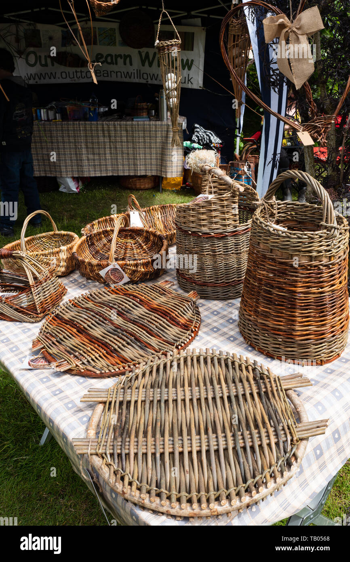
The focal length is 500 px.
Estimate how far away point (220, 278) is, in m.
1.511
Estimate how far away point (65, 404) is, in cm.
119.5
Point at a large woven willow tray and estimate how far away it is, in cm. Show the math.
Position in the image: (199, 432)
Endpoints: (73, 441), (327, 421)
Size in pixels = √((327 − 73)² + (441 − 421)²) = 255 px
Real size ≈ 56.0 cm
Depth = focal length × real size / size in pixels = 500 × 56.0 / 255 = 109.8 cm
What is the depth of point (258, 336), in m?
1.303
